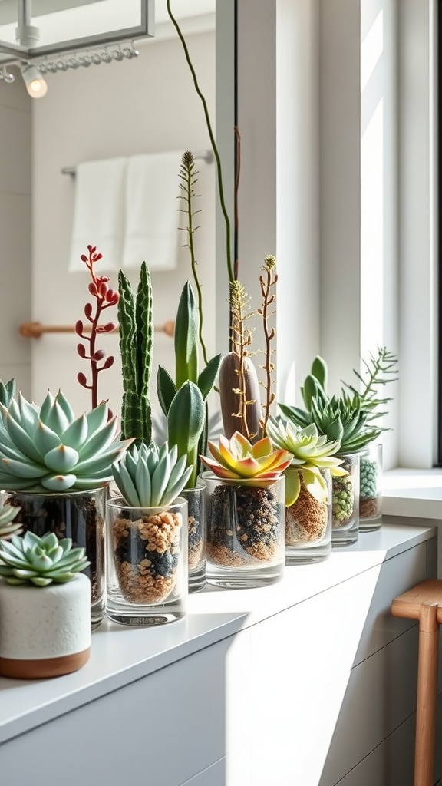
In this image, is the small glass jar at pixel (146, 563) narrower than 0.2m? yep
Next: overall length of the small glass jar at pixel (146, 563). 0.11m
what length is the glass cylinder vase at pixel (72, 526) 0.12m
